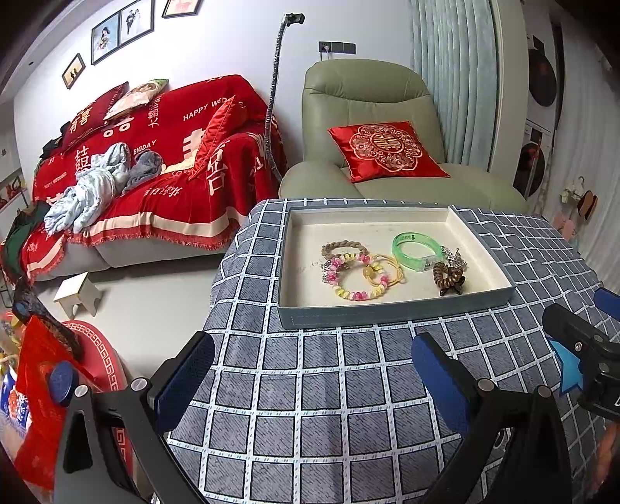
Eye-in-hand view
**How much greater is the camera distance to the point at 160,151 than to the point at 128,332? I need it in centimeters. Number only.**
26.4

**Who's farther from the camera here, the point at 356,64 or the point at 228,369?**
point at 356,64

**If I'm looking through this camera, how far away is the point at 310,407? I need it in centimeters. Number only.**
18.0

**Checking: how far is the point at 334,239 from my camera right now? I need it in centimeters. Number only.**
36.2

**Give me the range from the camera to the point at 463,360. I need it in centimeters. Number only.**
19.6

**From the point at 334,239, how far is the point at 160,151? I need it in centimeters. Number only.**
142.2

**How far is the point at 310,407 away from the point at 356,64? I need it in centimeters. Number only.**
143.9

